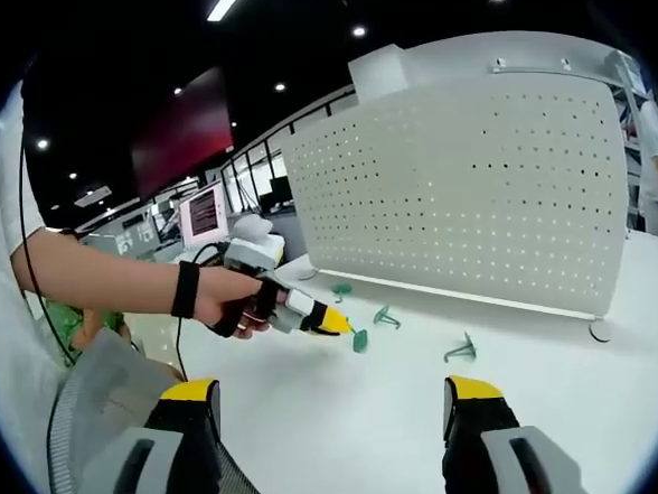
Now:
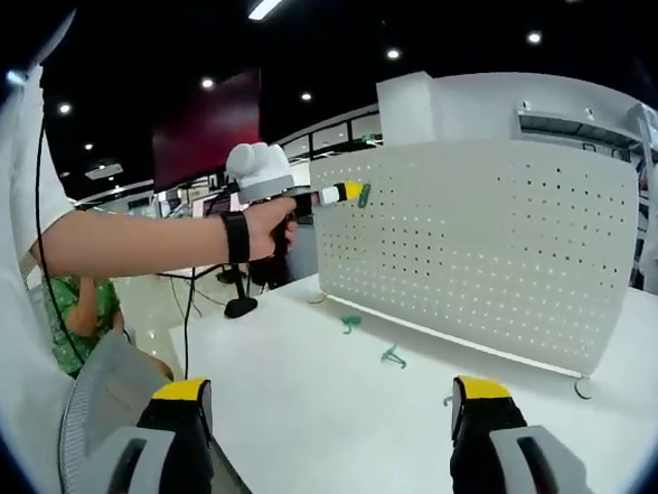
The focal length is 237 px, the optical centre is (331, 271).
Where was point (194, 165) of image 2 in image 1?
[173, 172]
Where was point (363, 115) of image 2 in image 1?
[340, 97]
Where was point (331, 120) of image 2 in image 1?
[309, 106]
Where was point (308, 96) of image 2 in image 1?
[282, 87]
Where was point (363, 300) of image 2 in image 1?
[352, 268]
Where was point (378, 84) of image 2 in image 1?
[350, 63]
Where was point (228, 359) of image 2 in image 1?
[223, 344]
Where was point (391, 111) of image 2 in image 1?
[366, 87]
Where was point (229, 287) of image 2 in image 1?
hidden
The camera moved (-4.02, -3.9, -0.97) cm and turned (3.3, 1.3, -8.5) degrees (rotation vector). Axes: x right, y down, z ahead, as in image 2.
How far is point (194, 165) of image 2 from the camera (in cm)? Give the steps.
In image 1: (173, 172)
Lens distortion: too large to triangulate
Depth ≈ 68.9 cm
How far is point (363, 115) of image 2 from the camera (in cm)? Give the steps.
In image 1: (340, 97)
Lens distortion: too large to triangulate
Depth ≈ 336.1 cm
